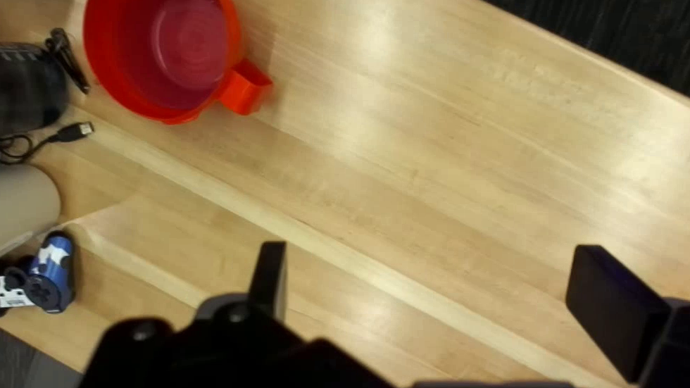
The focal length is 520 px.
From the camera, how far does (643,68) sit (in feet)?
4.23

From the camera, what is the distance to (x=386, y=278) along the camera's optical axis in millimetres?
536

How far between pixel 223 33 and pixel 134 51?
8.8 centimetres

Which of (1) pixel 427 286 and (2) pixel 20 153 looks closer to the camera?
(1) pixel 427 286

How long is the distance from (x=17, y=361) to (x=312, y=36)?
2.29 m

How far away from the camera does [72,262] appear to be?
1.998 feet

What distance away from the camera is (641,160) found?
0.46 meters

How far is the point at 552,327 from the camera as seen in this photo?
0.52 meters

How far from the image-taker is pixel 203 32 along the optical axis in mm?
502

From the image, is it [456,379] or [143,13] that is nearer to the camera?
[143,13]

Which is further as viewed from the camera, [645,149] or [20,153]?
[20,153]

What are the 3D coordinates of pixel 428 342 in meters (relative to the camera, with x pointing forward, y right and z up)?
(0.546, 0.088, -0.158)

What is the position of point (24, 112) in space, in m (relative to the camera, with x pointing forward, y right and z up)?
(0.503, -0.314, 0.080)

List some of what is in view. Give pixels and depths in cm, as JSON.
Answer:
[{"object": "red handled bowl", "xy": [179, 45], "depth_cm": 51.0}, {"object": "game controller", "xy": [39, 281], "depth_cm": 58.7}]

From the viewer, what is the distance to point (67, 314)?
63.9cm

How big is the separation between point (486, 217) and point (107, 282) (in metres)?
0.44

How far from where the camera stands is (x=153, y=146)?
0.55m
